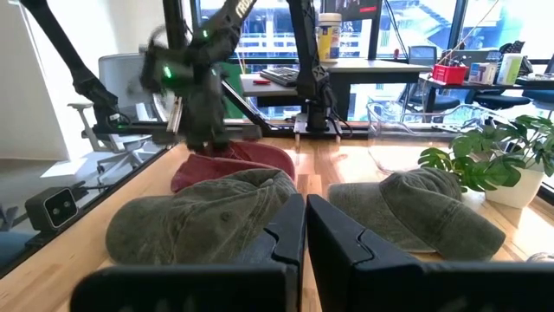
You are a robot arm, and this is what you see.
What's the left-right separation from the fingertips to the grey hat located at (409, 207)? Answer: right: 15.6 cm
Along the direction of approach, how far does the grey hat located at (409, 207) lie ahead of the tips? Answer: about 22.1 cm
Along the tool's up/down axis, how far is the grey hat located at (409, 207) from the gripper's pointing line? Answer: down: 13.3 cm
